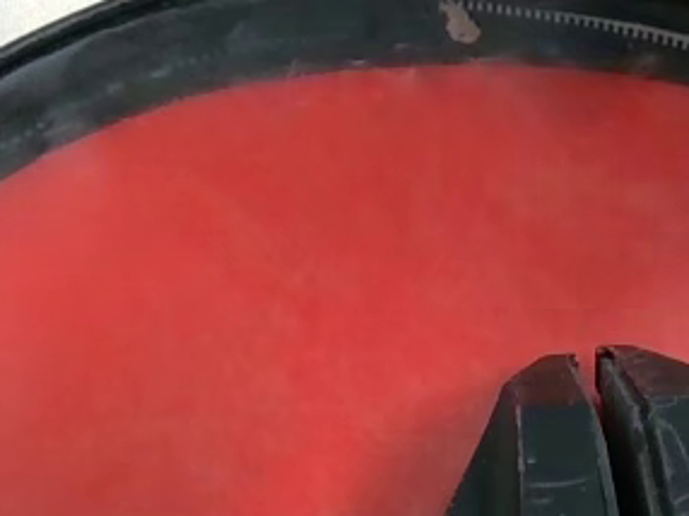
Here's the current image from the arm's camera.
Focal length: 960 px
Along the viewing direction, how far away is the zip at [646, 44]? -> About 13.6 cm.
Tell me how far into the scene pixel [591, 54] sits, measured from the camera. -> About 13.7 cm.
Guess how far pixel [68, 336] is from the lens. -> About 11.5 cm.
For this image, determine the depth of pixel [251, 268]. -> About 11.9 cm.
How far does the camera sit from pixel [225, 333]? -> About 11.5 cm.
